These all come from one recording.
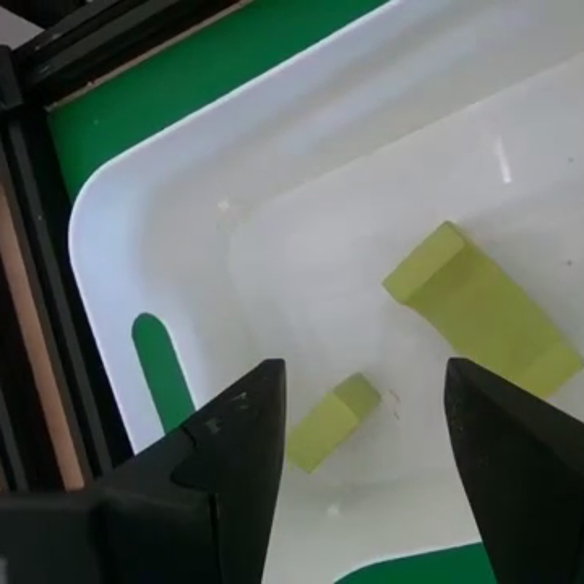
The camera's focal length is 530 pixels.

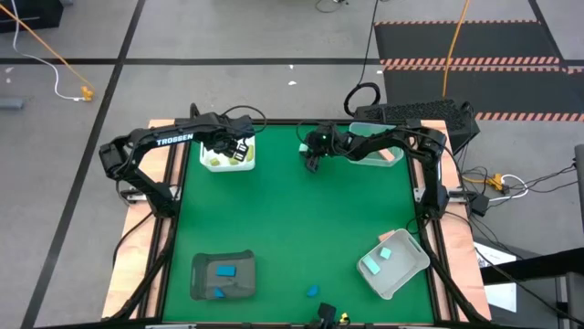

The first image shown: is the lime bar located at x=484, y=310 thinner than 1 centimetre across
No
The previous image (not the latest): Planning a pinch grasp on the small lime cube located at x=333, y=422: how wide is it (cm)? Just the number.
1.7
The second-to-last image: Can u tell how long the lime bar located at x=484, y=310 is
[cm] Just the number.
6.2
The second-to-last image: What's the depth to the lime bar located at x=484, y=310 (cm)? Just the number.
17.3
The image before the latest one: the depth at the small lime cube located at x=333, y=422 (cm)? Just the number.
18.7
